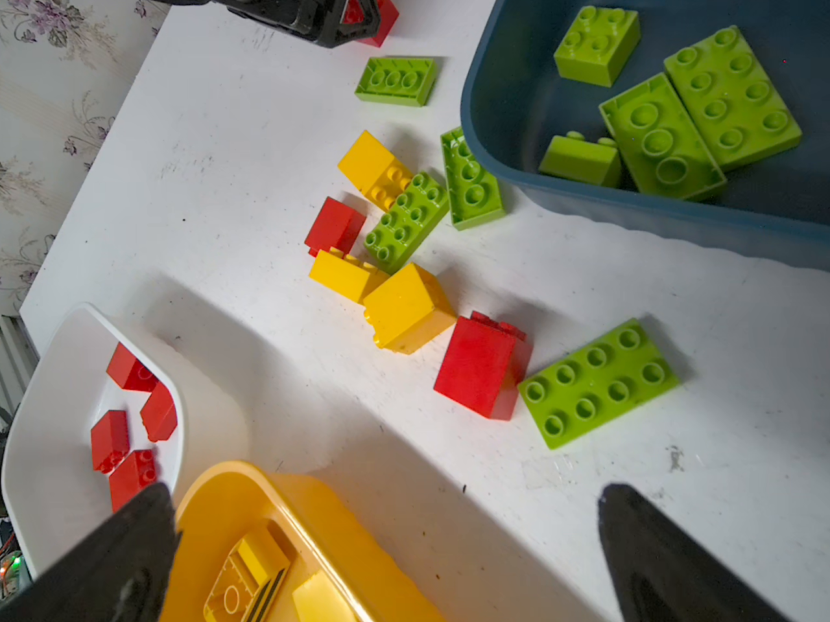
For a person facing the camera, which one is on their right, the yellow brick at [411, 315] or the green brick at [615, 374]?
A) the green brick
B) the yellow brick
B
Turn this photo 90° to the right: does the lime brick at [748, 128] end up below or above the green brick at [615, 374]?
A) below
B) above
A
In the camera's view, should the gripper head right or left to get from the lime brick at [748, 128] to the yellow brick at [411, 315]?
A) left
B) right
A
